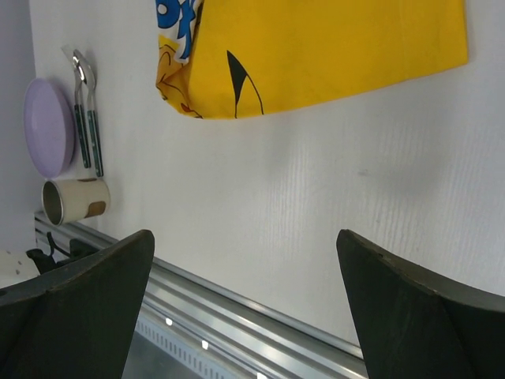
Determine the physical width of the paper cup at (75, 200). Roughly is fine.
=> approx. 0.07 m
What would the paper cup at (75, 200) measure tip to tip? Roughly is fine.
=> approx. 0.11 m
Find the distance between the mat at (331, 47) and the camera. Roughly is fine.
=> approx. 0.28 m
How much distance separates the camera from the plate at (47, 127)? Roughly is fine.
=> approx. 0.64 m
